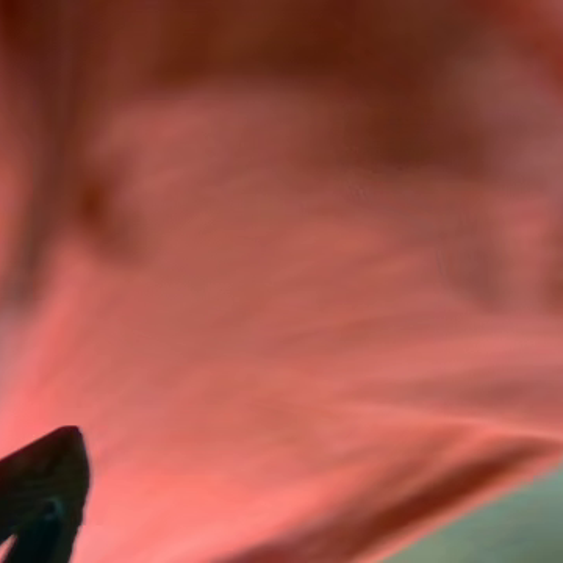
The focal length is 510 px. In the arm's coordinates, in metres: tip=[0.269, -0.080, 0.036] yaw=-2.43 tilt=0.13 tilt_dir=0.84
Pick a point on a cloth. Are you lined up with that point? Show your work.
Cloth: pixel (355, 343)
Going straight down, the gripper lands at: (352, 330)
Offset right in the picture ≈ 0.000 m
Offset up in the picture ≈ -0.004 m
Picture right, in the arm's axes = (cos(yaw), sin(yaw)) = (cos(-2.43), sin(-2.43)) = (-0.757, -0.653)
Picture up, in the arm's axes = (-sin(yaw), cos(yaw)) = (0.653, -0.757)
Move = offset right × picture right + offset up × picture up = 0.000 × (-0.757, -0.653) + (-0.004) × (0.653, -0.757) = (-0.003, 0.003) m
Goal = tip + move = (0.269, -0.080) + (-0.003, 0.003) = (0.266, -0.077) m
Length of the move = √((-0.003)² + 0.003²) = 0.004 m
Lined up (within 0.02 m)? 0.004 < 0.02, so yes
